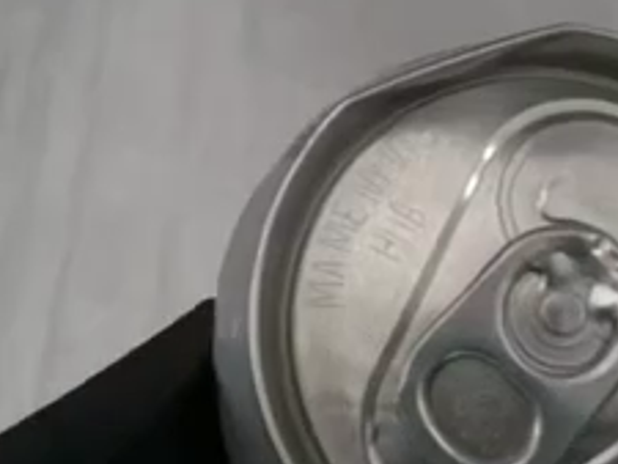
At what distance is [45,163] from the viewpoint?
0.208 m

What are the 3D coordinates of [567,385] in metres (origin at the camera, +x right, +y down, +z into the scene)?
(0.023, 0.013, 0.077)

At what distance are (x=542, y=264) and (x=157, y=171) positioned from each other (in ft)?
0.461

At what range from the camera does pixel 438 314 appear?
8.0 centimetres

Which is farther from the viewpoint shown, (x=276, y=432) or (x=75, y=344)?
(x=75, y=344)

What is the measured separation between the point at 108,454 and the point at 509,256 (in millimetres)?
38

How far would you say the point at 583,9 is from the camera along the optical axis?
21.6 centimetres

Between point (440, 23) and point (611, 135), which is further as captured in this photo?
point (440, 23)

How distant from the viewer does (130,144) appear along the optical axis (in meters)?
0.209

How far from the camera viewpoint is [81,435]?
0.243ft

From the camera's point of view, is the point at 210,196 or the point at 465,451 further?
the point at 210,196

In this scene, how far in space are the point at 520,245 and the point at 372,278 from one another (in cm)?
1.4

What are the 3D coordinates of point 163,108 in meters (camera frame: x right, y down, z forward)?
(-0.033, -0.029, 0.211)

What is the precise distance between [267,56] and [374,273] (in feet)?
0.461

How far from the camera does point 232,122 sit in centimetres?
21.0

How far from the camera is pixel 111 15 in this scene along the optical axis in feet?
0.710

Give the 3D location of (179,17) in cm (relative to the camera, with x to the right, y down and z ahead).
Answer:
(-3.1, -5.2, 21.6)

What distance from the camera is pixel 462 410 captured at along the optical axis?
0.258 ft

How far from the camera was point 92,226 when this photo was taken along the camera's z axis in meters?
0.205
